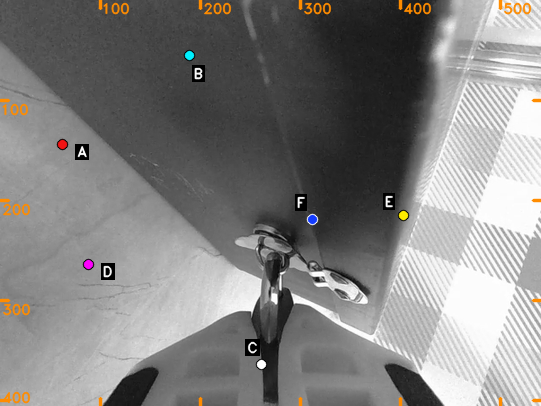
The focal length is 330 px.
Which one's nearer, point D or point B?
point B
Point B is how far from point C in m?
0.056
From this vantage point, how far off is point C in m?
0.064
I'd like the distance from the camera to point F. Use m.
0.077
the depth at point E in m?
0.061
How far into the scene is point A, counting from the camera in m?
0.078
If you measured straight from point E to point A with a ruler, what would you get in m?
0.077
